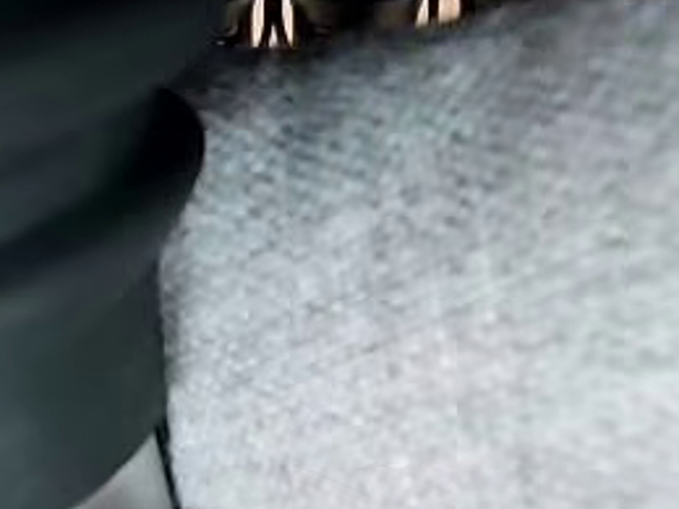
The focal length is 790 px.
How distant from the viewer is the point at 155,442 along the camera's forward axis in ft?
0.21

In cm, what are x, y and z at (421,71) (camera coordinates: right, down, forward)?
(0.5, -1.2, 5.4)

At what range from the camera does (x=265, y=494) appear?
2.38 inches

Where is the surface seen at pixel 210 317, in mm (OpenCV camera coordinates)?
(-9, 5, 55)

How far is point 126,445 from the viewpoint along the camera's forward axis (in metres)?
0.06

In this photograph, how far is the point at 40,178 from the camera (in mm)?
44

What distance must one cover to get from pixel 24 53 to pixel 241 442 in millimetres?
35

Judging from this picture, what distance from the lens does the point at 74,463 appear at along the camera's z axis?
0.185 feet

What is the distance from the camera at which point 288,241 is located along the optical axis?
2.09 inches

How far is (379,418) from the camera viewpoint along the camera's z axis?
52mm

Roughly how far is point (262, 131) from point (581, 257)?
2.4 cm

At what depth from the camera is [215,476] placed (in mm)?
66

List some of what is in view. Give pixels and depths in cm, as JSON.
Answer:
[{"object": "cloth", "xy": [633, 285], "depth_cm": 4.7}]

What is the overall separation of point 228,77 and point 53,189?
0.03 meters
